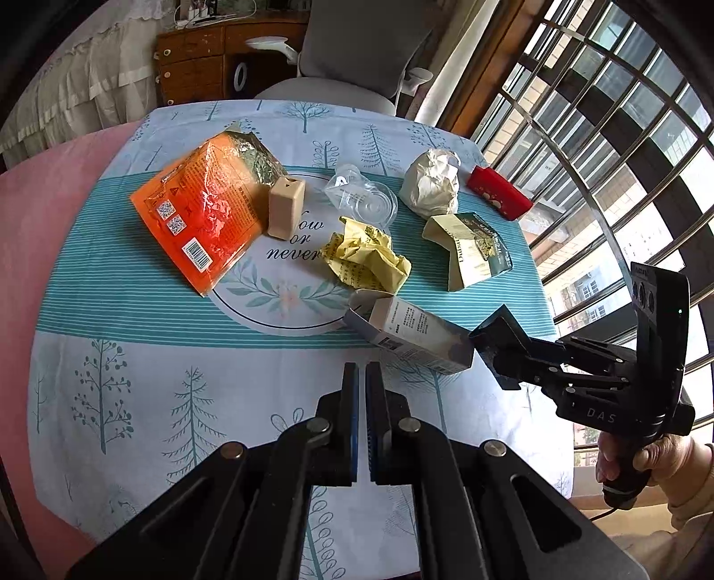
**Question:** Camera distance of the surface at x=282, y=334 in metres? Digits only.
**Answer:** 0.222

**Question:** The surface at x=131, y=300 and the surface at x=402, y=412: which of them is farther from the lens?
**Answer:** surface at x=131, y=300

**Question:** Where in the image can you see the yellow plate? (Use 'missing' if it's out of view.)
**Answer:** missing

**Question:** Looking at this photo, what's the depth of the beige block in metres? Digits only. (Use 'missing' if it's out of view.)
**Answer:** 0.221

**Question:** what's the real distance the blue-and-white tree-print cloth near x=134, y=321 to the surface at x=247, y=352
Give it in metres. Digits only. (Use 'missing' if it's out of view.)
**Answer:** 0.117

